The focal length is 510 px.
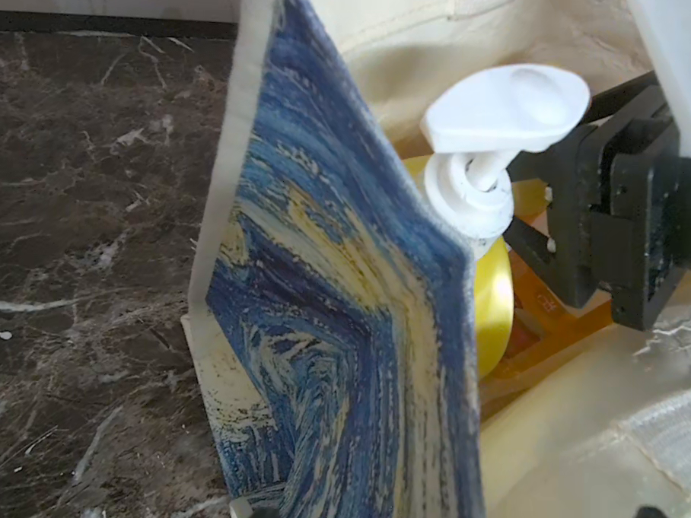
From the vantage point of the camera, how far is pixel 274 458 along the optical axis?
1.129 ft

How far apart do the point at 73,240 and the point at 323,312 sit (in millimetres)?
252

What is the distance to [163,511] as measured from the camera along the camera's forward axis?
329 millimetres

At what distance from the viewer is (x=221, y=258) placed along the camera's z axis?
0.244 meters

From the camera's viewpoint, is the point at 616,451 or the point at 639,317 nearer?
the point at 616,451

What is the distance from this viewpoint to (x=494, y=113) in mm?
123

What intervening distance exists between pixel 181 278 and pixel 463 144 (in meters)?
0.303

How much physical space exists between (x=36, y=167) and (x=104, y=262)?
0.078 m

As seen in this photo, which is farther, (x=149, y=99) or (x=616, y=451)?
(x=149, y=99)

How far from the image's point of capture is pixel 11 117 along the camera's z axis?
0.407 m

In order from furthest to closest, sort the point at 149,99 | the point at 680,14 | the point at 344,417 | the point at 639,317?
the point at 149,99
the point at 344,417
the point at 639,317
the point at 680,14

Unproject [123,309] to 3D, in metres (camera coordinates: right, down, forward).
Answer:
(-0.137, 0.030, 0.371)

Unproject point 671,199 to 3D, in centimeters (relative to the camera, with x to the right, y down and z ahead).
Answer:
(10.8, -1.8, 15.1)

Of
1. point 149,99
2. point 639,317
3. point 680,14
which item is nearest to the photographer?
point 680,14

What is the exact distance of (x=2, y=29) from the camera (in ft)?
1.428

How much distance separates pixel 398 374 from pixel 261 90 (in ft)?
0.267

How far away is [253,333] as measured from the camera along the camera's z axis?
9.88 inches

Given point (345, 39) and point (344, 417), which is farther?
point (344, 417)

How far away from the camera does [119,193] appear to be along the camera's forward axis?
0.403 meters

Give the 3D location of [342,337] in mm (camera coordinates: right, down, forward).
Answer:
(1, 27, 192)

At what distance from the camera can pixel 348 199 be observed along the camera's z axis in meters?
0.141

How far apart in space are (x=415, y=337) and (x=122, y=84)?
387mm

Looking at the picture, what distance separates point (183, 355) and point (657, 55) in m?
0.322
